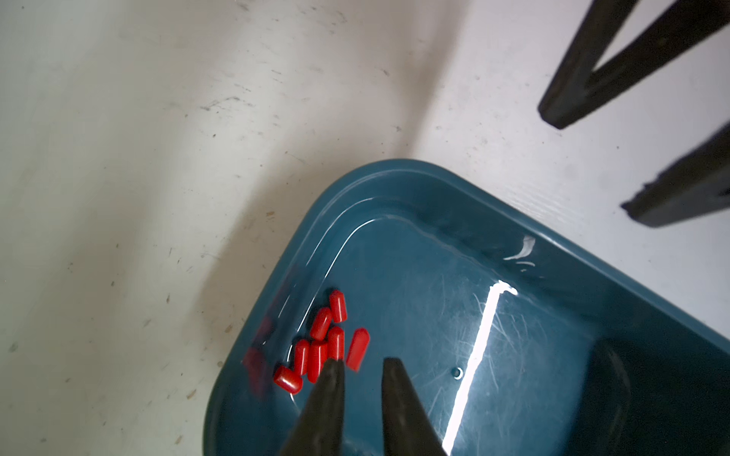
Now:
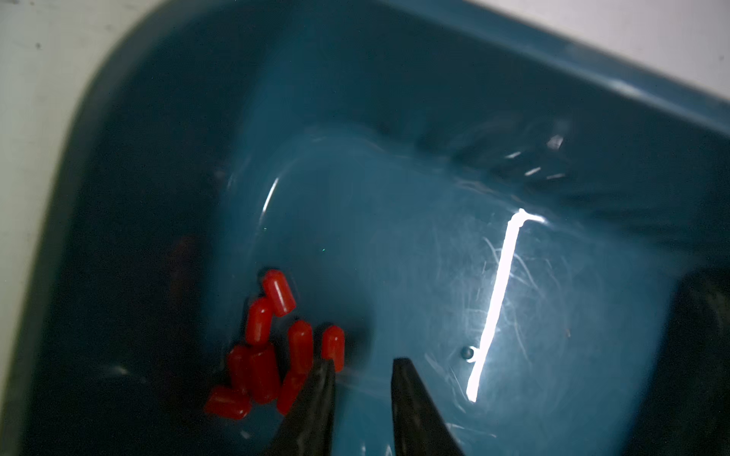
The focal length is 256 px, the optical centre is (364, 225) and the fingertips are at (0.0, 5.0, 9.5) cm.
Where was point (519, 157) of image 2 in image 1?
[499, 249]
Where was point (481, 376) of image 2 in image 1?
[464, 391]
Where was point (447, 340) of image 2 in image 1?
[443, 361]
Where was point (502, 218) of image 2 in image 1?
[486, 283]
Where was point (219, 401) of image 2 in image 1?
[283, 379]
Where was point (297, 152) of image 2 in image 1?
[367, 219]
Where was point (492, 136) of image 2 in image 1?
[484, 235]
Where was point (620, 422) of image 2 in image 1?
[556, 444]
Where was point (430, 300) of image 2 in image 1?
[435, 330]
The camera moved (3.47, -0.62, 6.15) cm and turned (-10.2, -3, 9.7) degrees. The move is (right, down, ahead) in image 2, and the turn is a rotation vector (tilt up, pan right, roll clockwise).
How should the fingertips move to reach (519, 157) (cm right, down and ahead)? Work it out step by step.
Same point in image 1: (499, 249)
Lens distortion: small, but non-square pixels can throw off triangulation
Estimated depth ≈ 9.0 cm
Right of the camera ≈ 5.5 cm
Down from the camera ≈ -2.2 cm
From the fingertips = (right, down, depth) - fingertips = (5.5, -2.2, 9.0) - (0.0, 5.0, 9.5) = (5.5, -7.2, -0.5) cm
Between the fingers? no
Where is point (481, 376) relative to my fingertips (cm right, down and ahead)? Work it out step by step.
Same point in image 1: (464, 391)
Lens distortion: small
Without the rotation = (464, 391) rotated by (10.2, 3, -9.7) degrees = (492, 317)
Parallax in y = 317 - 376 = -59 px
Pixels from centre = 317 - 225 = 92 px
Depth = (focal length × move down - pixels from centre × move ahead) / parallax = (256 × (-0.62) - 92 × 6.15) / (-59) = (-158.72 - 565.8) / (-59) = -724.52 / (-59) = 12.3 cm
Right of the camera ≈ 5.6 cm
Down from the camera ≈ 6.8 cm
From the fingertips = (right, down, depth) - fingertips = (5.6, 6.8, 12.3) - (0.0, 5.0, 9.5) = (5.6, 1.8, 2.8) cm
Between the fingers? no
